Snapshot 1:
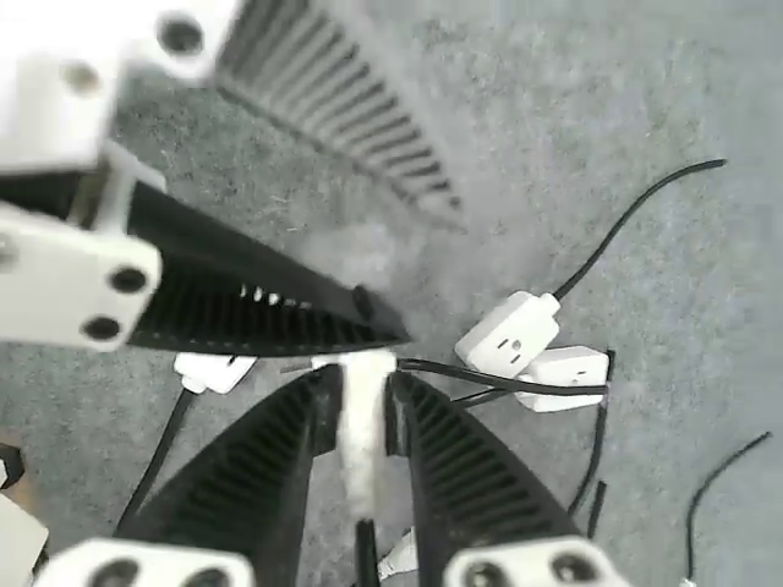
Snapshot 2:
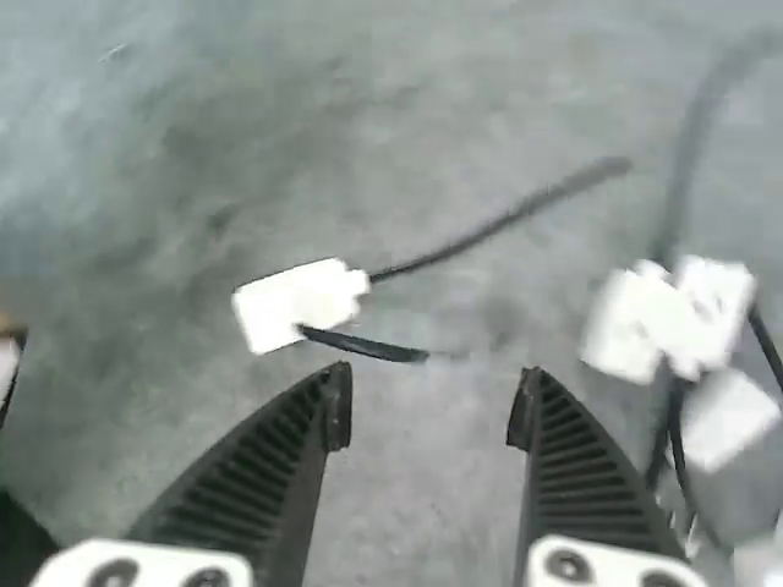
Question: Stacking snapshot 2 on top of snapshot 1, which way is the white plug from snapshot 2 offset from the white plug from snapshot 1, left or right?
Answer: Left.

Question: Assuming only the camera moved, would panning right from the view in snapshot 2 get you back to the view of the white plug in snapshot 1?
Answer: No.

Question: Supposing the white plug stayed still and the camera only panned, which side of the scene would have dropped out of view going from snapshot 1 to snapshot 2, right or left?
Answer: Left.

